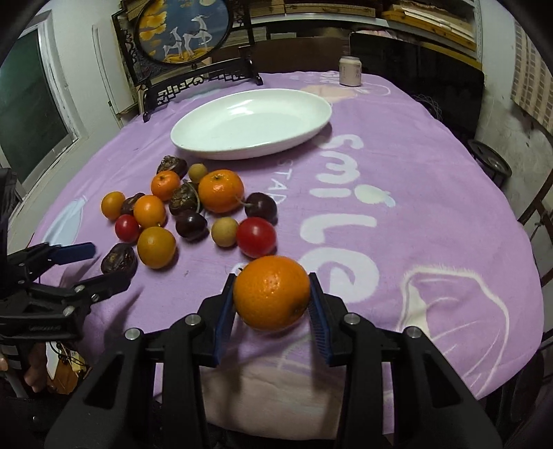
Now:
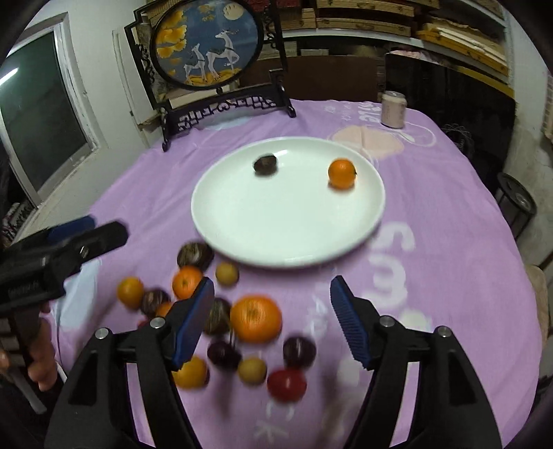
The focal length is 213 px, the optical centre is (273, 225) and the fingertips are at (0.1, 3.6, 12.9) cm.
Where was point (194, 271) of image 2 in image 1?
[170, 172]
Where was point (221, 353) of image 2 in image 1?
[189, 220]
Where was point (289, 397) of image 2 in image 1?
[260, 247]
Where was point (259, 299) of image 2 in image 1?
[223, 171]
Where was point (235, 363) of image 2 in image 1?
[204, 230]
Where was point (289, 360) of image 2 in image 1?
[252, 213]
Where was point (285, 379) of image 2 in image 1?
[252, 226]
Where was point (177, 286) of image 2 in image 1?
[155, 184]
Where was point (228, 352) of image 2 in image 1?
[196, 218]
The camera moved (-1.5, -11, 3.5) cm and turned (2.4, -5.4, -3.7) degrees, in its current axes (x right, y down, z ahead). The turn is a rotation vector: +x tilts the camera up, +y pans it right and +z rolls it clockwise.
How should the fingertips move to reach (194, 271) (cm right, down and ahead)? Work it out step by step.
Match in image 1: (170, 172)
Lens distortion: too large to triangulate
Depth by eye ≈ 20.6 cm
Right of the camera ≈ -8.2 cm
Down from the camera ≈ 4.7 cm
Offset = (right, down, depth) − fingertips = (-8.2, 4.7, 20.6) − (0.1, 3.6, 12.9) = (-8.3, 1.1, 7.7) cm
Would the fingertips close on that exact spot? no
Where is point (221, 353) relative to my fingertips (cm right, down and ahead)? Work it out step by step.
Match in image 1: (189, 220)
Lens distortion: too large to triangulate
Depth by eye ≈ 15.1 cm
Right of the camera ≈ -4.4 cm
Down from the camera ≈ 10.7 cm
Offset = (right, down, depth) − fingertips = (-4.4, 10.7, 15.1) − (0.1, 3.6, 12.9) = (-4.5, 7.1, 2.2) cm
Would the fingertips close on that exact spot? no
